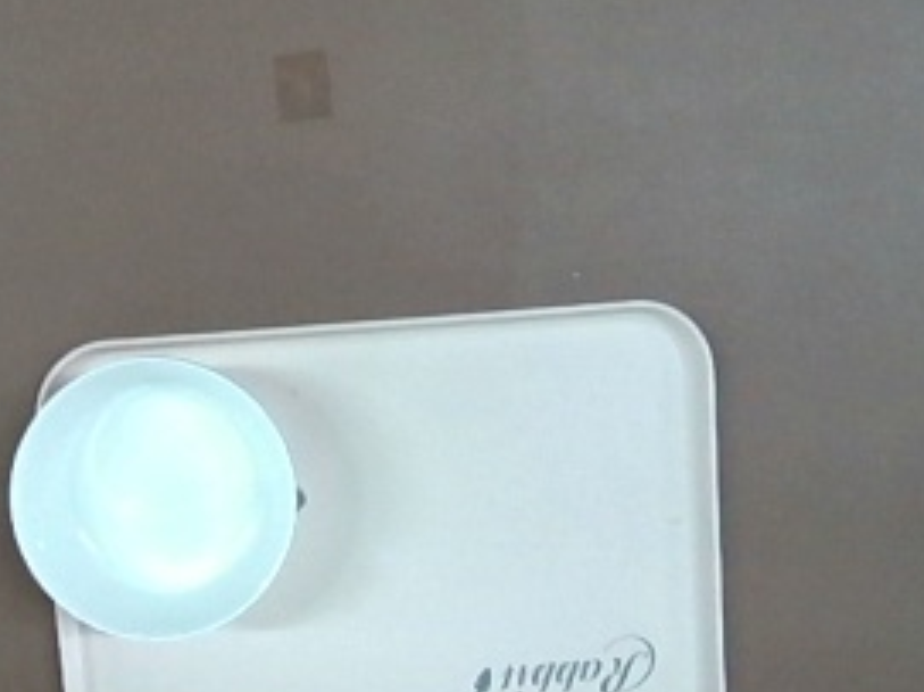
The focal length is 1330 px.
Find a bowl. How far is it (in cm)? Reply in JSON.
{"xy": [155, 472], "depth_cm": 58.8}
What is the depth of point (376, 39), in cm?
58.4
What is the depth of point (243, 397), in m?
0.55
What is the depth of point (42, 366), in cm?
59.9
